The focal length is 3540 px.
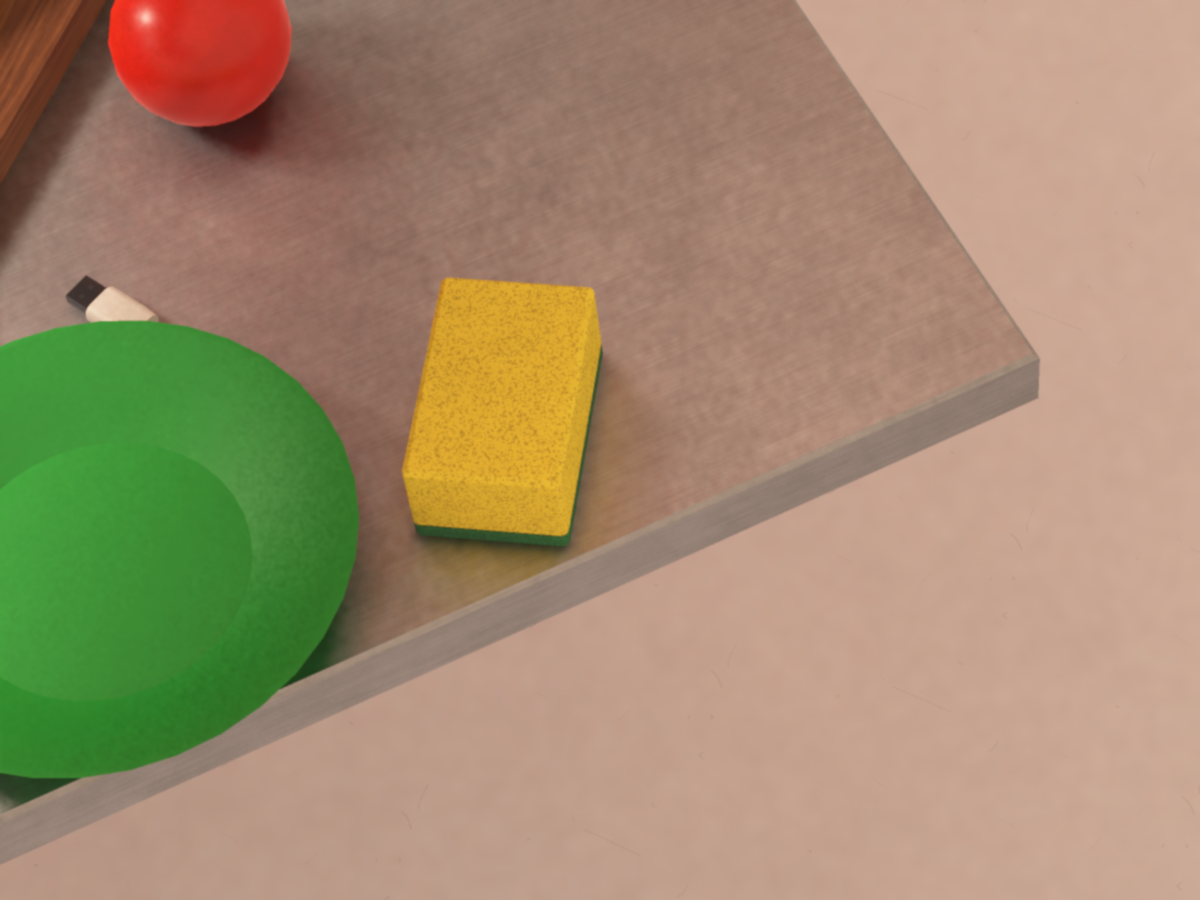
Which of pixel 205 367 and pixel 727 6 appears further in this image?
pixel 727 6

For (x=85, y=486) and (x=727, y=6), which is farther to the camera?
(x=727, y=6)

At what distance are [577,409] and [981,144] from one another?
37.80 inches

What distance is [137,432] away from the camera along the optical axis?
1.302 m

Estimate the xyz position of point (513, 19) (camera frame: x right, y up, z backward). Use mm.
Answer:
(-34, 171, -1404)

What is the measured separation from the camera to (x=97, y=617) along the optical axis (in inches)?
49.65

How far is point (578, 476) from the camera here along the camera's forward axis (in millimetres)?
1276

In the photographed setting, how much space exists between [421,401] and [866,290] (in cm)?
17.8

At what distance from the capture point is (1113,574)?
6.551 ft

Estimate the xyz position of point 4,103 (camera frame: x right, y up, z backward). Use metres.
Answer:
(-0.232, 0.135, -1.379)

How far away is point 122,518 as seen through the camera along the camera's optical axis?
4.211 feet

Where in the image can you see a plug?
[106, 303]

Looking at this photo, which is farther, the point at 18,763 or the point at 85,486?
the point at 85,486

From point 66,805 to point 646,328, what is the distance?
0.276 meters

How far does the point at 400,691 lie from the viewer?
78.45 inches

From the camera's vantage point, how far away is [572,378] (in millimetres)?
1256

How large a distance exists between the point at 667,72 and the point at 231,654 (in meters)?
0.303

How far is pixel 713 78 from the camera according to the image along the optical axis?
4.524 ft
